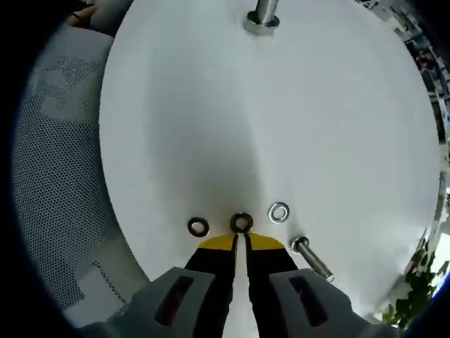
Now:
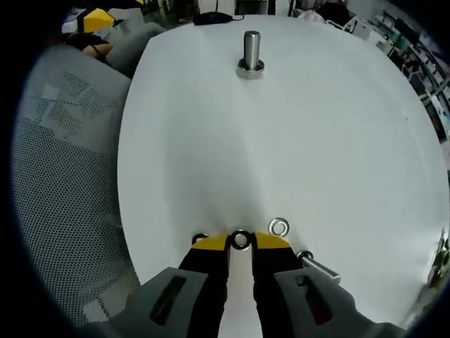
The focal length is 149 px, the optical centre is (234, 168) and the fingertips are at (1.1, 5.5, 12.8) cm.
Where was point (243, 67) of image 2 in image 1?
[253, 21]
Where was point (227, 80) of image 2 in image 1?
[232, 35]
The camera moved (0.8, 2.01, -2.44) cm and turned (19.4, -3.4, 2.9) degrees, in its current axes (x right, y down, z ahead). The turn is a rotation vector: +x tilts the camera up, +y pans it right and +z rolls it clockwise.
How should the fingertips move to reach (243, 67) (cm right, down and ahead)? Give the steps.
Match in image 1: (253, 21)
Lens distortion: too large to triangulate
Estimated depth ~ 16.3 cm
Right of the camera ~ 1.1 cm
Down from the camera ~ -13.1 cm
Offset = (right, down, depth) - fingertips = (1.1, -13.1, 16.3) - (1.1, 5.5, 12.8) = (0.0, -18.6, 3.5) cm
Between the fingers? no
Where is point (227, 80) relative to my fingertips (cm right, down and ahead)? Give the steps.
Match in image 1: (232, 35)
Lens distortion: too large to triangulate
Estimated depth ~ 17.8 cm
Right of the camera ~ -1.0 cm
Down from the camera ~ -11.9 cm
Offset = (right, down, depth) - fingertips = (-1.0, -11.9, 17.8) - (1.1, 5.5, 12.8) = (-2.1, -17.4, 5.0) cm
Between the fingers? no
